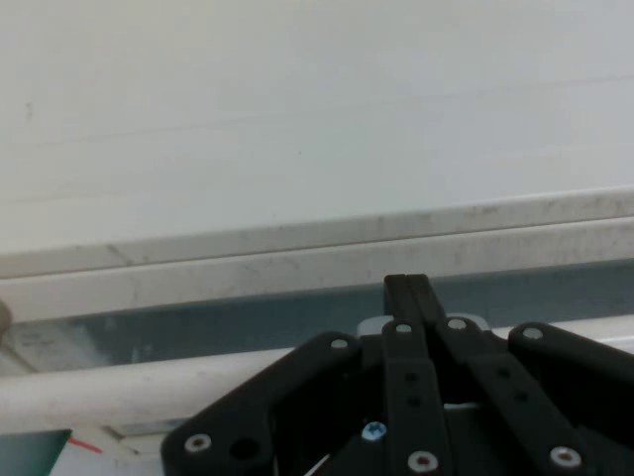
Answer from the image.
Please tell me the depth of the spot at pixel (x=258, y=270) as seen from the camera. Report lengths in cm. It's roughly 23.2 cm from the lens.
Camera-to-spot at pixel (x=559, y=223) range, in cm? About 22.3 cm.
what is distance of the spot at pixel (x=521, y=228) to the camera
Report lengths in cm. Approximately 22.3 cm.
